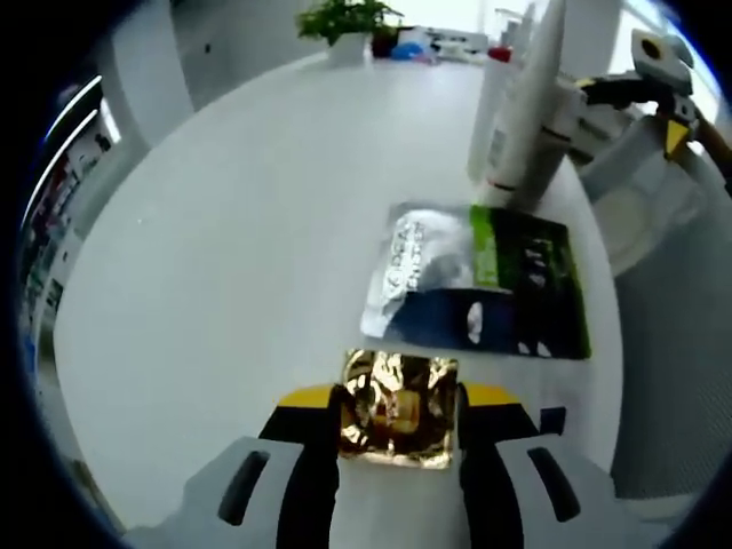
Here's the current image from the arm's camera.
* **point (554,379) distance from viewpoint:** 12.0 centimeters
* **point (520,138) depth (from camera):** 11.8 centimeters
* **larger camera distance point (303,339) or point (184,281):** point (184,281)
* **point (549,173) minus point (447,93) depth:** -20.7 centimeters
